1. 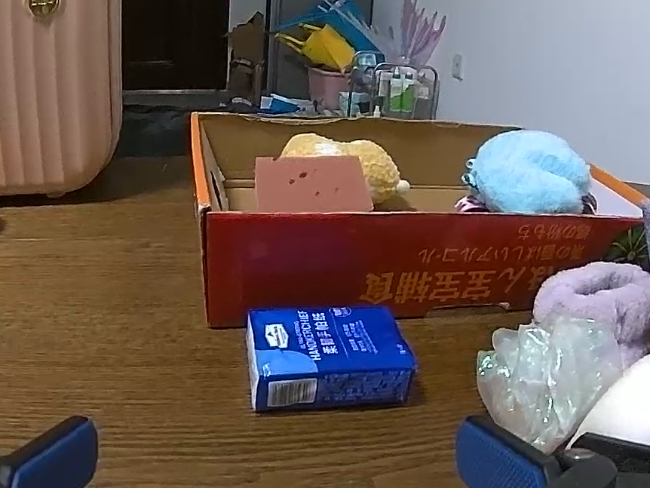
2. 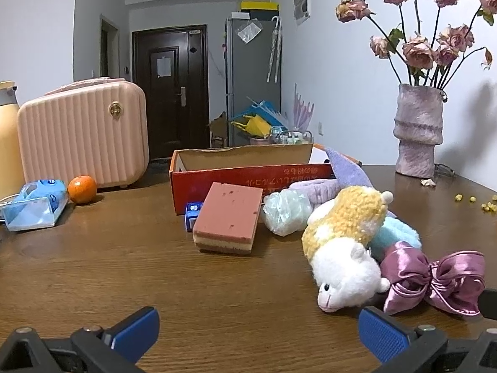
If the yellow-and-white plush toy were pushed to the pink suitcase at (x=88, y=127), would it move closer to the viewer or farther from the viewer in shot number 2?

farther

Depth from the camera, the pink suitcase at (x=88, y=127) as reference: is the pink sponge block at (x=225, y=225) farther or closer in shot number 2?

closer

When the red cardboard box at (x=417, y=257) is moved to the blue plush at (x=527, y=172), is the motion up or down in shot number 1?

up

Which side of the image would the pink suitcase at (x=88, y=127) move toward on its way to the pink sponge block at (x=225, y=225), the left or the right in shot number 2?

right

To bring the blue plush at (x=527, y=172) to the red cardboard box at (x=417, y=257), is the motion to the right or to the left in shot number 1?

left

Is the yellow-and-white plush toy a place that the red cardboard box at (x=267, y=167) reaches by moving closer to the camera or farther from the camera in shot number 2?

closer

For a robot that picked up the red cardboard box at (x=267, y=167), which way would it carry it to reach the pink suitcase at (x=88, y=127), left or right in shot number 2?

left

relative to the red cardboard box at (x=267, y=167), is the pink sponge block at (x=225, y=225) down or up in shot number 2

down

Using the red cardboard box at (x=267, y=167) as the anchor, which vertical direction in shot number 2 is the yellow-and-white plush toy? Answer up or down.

down

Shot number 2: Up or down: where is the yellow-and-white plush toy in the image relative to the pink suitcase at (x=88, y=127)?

down

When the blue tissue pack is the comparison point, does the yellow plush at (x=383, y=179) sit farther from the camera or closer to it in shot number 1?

farther

